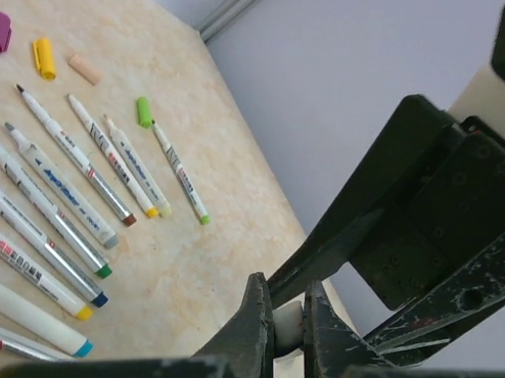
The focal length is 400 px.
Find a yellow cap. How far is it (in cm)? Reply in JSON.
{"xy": [43, 52], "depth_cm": 34.3}
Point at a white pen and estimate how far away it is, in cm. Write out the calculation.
Position in the image: (50, 124)
Edges: (17, 84), (132, 224)
Size in pixels = sqrt((132 - 17)**2 + (224 - 84)**2) = 181 px
Physical size ~ 13.6 cm
Depth = focal length * physical size / size in pixels = 400 * 13.6 / 181 = 30.1 cm
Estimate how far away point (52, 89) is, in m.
0.343
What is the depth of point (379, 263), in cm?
20.2
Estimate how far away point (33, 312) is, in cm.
22.4
